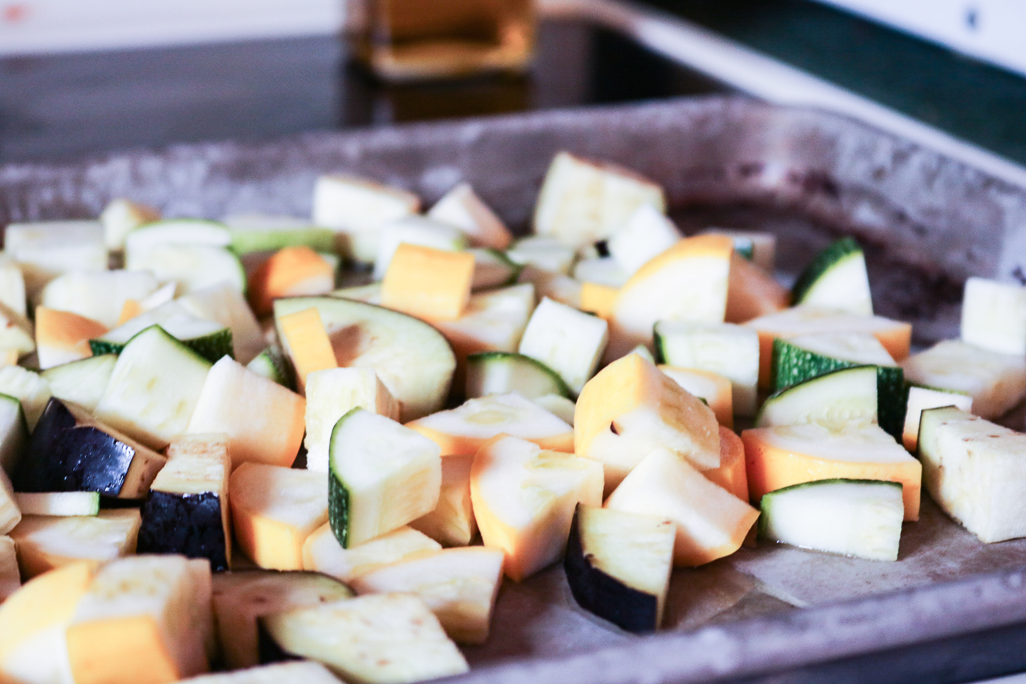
Distance from camera: which is greater, the spot at (588, 202) or the spot at (775, 342)?
the spot at (588, 202)
Depth of the eggplant cube at pixel (84, 456) from the viewer?
29.6 cm
Compute the norm of the vector from the orange squash piece at pixel (829, 458) to the spot at (46, 204).
23.6 cm
Is the spot at (134, 222) or the orange squash piece at pixel (829, 458) the nearer one?
the orange squash piece at pixel (829, 458)
I want to know how far the spot at (46, 204) is from the camera.
43.5 cm
How far from the eggplant cube at pixel (84, 456) is the spot at (588, 202)?
18.5 cm
